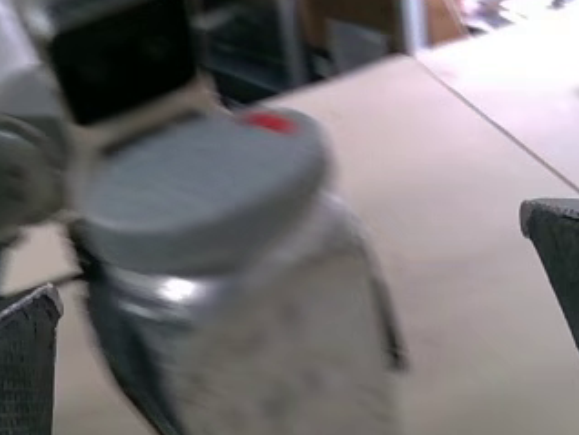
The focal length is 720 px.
Less than 80 cm from the camera: is that where pixel (477, 135) is? -> yes
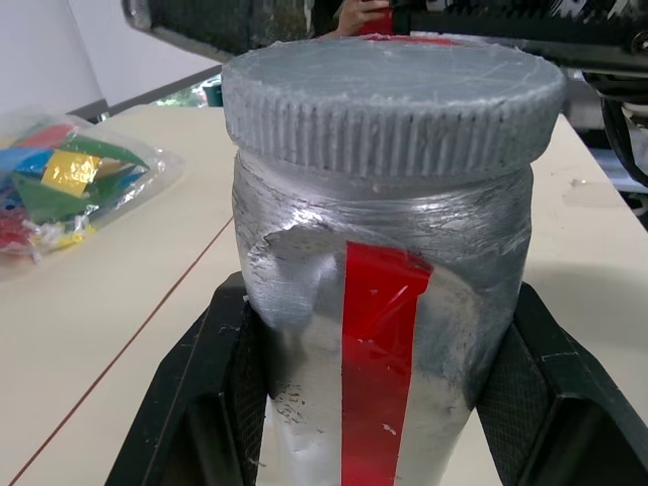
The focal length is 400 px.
Less than 4 cm from the camera: is that where pixel (539, 48) is? -> no
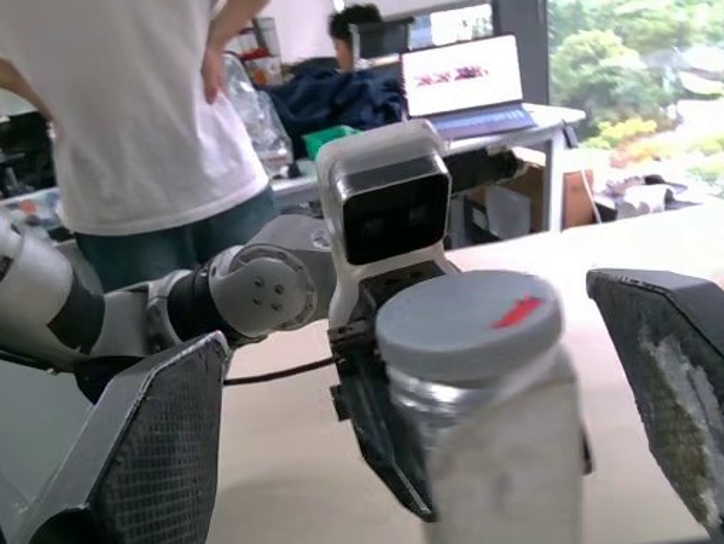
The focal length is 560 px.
Less than 40 cm from the camera: is that where pixel (336, 356) is? -> yes
